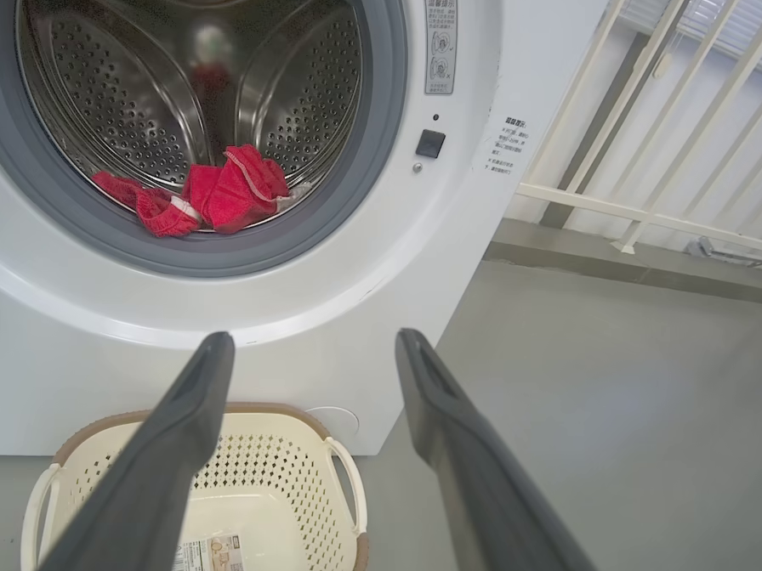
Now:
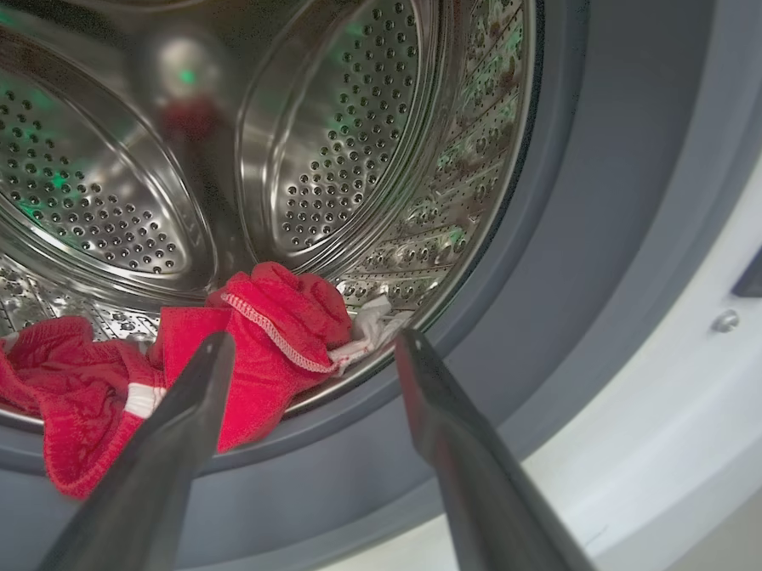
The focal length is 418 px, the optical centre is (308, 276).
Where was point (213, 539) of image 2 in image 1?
[248, 243]
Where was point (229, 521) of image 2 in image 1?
[255, 238]
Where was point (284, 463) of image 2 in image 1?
[280, 219]
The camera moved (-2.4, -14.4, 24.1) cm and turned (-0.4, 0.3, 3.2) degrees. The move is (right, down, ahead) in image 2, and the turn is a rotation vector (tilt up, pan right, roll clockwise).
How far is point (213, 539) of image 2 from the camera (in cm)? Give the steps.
In image 1: (248, 243)
Lens distortion: small
Corrected for the turn = (248, 243) rotated by (0.4, -0.3, -3.2) degrees = (244, 244)
Shift in y = 244 - 539 = -295 px
Pixels from centre = 244 - 276 = -32 px
Depth = (focal length * move down - pixels from centre * move ahead) / shift = (418 * (-14.4) - (-32) * 24.1) / (-295) = (-6019.2 - (-771.2)) / (-295) = -5248 / (-295) = 17.8 cm
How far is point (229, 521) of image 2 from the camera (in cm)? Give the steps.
In image 1: (255, 238)
Lens distortion: small
Corrected for the turn = (255, 238) rotated by (0.4, -0.3, -3.2) degrees = (251, 238)
Shift in y = 238 - 521 = -283 px
Pixels from centre = 238 - 276 = -38 px
Depth = (focal length * move down - pixels from centre * move ahead) / shift = (418 * (-14.4) - (-38) * 24.1) / (-283) = (-6019.2 - (-915.8)) / (-283) = -5103.4 / (-283) = 18.0 cm
